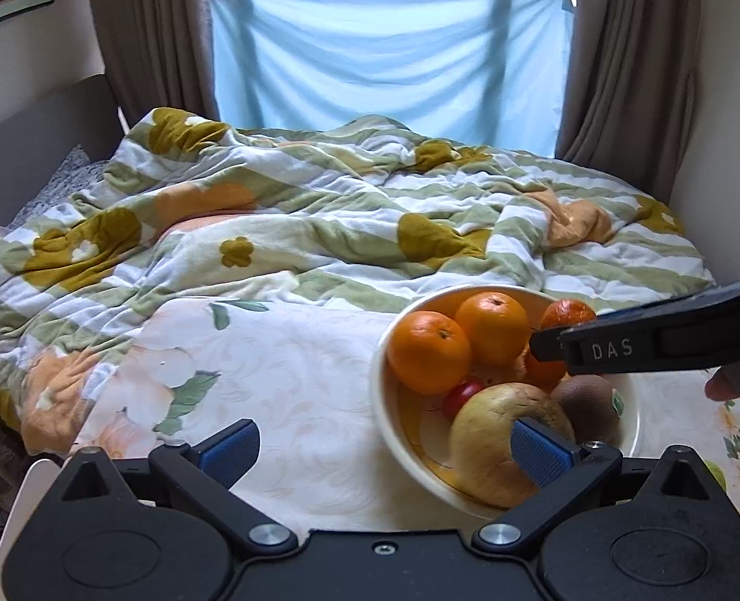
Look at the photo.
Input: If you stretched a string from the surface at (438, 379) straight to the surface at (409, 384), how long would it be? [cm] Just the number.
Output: 1.9
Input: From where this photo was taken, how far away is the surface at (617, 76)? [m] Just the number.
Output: 0.908
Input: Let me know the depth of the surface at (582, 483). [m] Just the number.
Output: 0.071
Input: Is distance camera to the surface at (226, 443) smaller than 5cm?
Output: no
